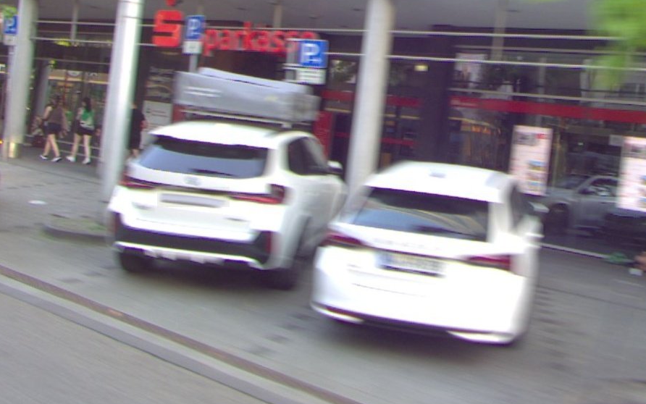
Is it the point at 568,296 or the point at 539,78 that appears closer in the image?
the point at 568,296

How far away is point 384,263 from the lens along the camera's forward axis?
5487 millimetres

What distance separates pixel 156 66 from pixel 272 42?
7631mm

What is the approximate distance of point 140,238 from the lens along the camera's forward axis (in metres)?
7.05

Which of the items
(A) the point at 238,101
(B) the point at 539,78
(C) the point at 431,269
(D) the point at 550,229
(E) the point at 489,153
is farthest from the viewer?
(B) the point at 539,78

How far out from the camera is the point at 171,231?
6992 mm

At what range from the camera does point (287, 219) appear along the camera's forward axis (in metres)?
7.14

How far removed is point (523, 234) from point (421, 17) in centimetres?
790

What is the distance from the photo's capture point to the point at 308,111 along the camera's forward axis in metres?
8.62

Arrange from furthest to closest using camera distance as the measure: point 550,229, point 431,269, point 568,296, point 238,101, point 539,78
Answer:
1. point 539,78
2. point 550,229
3. point 568,296
4. point 238,101
5. point 431,269

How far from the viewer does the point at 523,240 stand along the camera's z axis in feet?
19.4

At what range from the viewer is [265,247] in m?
6.96

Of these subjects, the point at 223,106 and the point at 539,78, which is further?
the point at 539,78

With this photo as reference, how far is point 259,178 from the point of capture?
274 inches

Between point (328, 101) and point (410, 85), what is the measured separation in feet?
7.67

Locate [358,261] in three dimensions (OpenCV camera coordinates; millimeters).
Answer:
(292, 444, 5683)

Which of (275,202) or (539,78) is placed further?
(539,78)

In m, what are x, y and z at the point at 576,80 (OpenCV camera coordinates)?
(5.72, -2.64, 15.44)

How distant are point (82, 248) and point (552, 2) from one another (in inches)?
257

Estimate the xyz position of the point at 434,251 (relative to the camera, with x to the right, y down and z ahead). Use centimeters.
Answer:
(84, 36, 538)

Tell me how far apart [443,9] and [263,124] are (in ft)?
18.5

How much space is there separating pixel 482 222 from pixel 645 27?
80.8 inches

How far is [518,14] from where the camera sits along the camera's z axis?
38.0 feet
